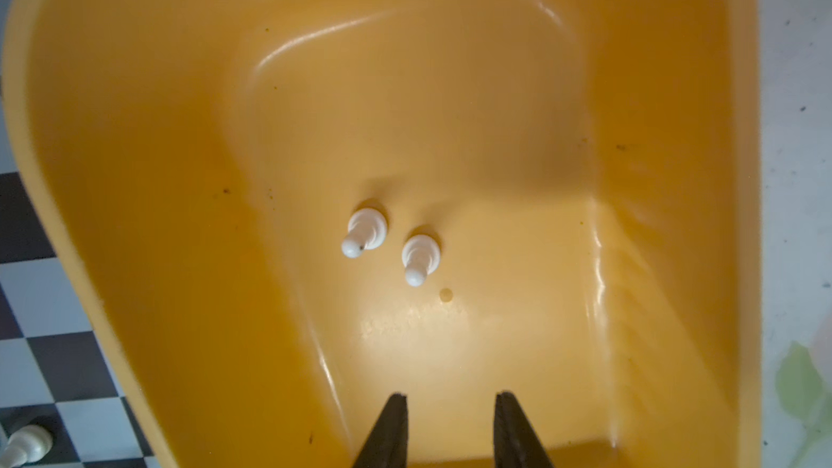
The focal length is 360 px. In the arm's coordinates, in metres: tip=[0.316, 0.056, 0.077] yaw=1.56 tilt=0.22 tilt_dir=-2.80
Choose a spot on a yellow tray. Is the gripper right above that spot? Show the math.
Yellow tray: pixel (116, 103)
Where the gripper would land: (457, 292)
Offset right in the image ≈ -0.092 m
Offset up in the image ≈ 0.074 m
Image right, in the arm's axes = (cos(yaw), sin(yaw)) = (cos(1.56), sin(1.56)) = (0.011, 1.000)
Image up, in the arm's axes = (-sin(yaw), cos(yaw)) = (-1.000, 0.011)
Move = offset right × image right + offset up × image up = -0.092 × (0.011, 1.000) + 0.074 × (-1.000, 0.011) = (-0.075, -0.091) m
Target = tip + move = (0.316, 0.056) + (-0.075, -0.091) = (0.241, -0.035) m
Distance to move = √((-0.075)² + (-0.091)²) = 0.118 m
Lined up (within 0.02 m)? 0.118 ≥ 0.02, so no
